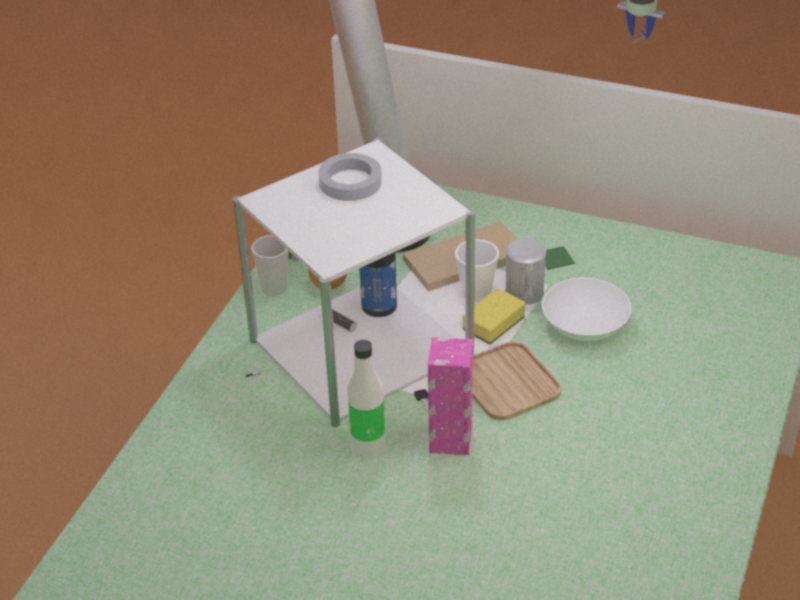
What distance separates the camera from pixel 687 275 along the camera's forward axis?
2849 millimetres

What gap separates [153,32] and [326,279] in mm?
2713

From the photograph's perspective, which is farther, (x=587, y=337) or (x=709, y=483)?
(x=587, y=337)

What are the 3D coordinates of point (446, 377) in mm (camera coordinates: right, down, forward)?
(75, 126, 2385)

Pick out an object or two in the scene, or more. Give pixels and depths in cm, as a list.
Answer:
- sponge [496,315]: 271.6 cm

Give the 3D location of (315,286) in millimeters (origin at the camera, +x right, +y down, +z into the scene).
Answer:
(-164, -26, 2853)

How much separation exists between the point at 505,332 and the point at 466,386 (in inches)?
14.17

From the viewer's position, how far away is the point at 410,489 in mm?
2441

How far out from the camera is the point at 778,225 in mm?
2939

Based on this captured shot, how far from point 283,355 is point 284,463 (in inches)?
10.33

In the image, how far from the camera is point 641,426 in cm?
253.9

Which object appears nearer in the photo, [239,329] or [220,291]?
[239,329]

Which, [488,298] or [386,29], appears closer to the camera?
[488,298]

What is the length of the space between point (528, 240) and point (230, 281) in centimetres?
126.8

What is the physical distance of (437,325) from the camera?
2.74 m

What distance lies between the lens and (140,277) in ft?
12.65

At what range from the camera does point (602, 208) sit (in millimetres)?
3072

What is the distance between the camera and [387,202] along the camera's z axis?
2507 millimetres
